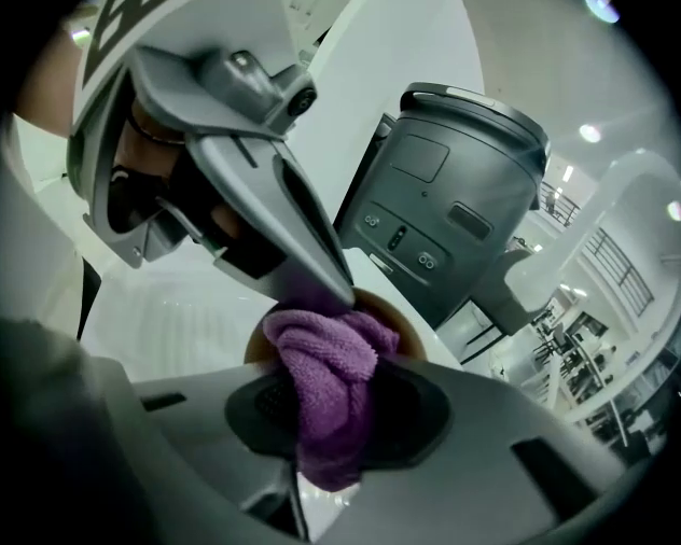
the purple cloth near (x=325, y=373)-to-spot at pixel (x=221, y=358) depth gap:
8.2 centimeters
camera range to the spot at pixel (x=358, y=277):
32.6 centimeters
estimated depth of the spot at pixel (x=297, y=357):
7.0 centimeters
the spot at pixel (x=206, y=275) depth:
19.6 centimeters
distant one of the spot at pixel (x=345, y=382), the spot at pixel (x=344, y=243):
The spot at pixel (x=344, y=243)
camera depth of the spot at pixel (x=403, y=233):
46.2 centimeters
